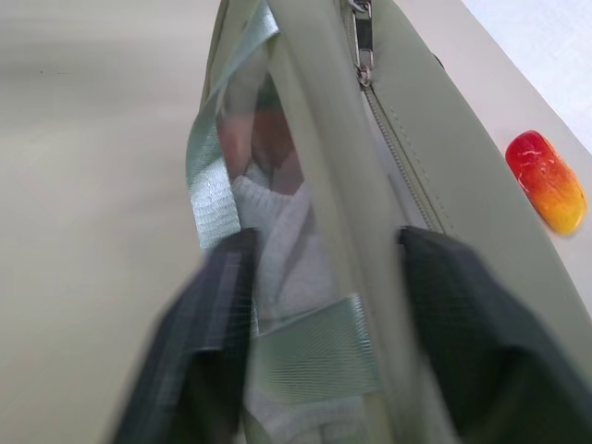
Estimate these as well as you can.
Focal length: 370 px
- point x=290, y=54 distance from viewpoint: 4.0 in
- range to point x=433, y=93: 5.1 in
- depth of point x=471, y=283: 2.7 in
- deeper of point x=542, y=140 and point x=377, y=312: Point x=542, y=140
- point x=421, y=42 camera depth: 5.4 in
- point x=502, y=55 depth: 23.4 in
